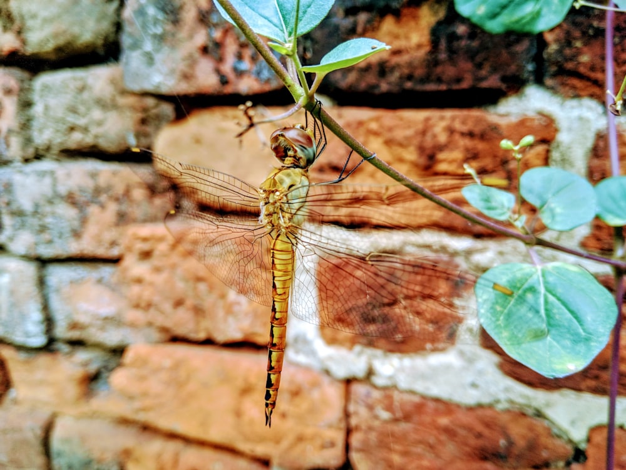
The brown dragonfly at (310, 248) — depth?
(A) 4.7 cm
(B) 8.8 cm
B
